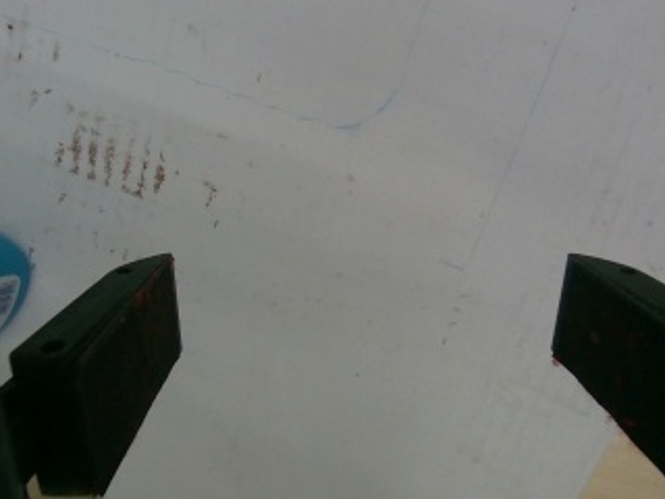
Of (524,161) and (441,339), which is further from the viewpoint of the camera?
(441,339)

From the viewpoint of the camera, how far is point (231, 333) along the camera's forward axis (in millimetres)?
289

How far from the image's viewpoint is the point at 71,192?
0.28 meters

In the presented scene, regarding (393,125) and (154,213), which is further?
(154,213)

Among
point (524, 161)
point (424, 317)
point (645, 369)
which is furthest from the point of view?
point (424, 317)

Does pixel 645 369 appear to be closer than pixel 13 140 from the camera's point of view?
Yes

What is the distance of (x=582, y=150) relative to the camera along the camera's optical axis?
0.25 m

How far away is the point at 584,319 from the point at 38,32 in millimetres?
321

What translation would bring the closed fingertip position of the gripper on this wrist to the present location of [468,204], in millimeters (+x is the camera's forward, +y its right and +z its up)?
(147, 71, 32)

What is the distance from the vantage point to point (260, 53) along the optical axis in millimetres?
255

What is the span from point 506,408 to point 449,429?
37mm

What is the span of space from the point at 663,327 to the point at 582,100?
217 mm

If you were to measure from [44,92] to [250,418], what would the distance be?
0.24 m

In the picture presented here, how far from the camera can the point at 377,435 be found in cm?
29.2

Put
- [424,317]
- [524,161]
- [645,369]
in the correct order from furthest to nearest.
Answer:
[424,317] → [524,161] → [645,369]

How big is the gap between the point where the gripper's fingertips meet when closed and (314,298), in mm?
169

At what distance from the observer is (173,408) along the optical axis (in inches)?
11.96

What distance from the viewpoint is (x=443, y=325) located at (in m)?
0.27

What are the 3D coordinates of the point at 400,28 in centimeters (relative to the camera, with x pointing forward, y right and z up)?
(24.5, 3.7, 12.0)

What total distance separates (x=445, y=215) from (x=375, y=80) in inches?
3.38

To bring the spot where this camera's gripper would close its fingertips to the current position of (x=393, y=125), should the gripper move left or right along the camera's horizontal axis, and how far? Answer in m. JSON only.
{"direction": "right", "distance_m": 0.028}

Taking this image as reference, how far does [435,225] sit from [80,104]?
226 millimetres

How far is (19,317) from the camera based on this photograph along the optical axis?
0.993 feet

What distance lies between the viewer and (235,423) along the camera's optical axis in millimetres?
301

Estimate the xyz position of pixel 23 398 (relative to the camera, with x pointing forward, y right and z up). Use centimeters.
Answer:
(6.2, -4.3, -2.1)

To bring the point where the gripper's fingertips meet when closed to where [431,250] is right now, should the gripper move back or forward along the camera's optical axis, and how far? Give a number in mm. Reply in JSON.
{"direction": "forward", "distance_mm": 154}

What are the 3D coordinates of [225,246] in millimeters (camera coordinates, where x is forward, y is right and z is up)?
(278, -66, 2)
